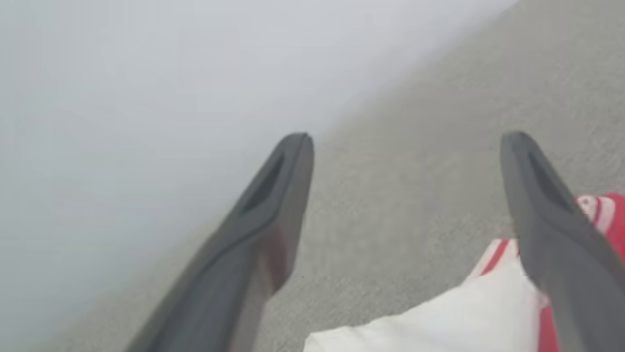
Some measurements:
| sensor-to-point 148,100 distance | 46.7 centimetres |
| dist point 350,165 to point 148,100 | 20.5 centimetres |
| which farther point 207,336 or point 399,190 | Point 399,190 |
| straight-line distance point 399,190 to point 207,336 | 27.3 centimetres |
| point 439,275 distance from viewpoint | 26.6 centimetres |
| viewer distance to point 344,221 | 33.2 centimetres |
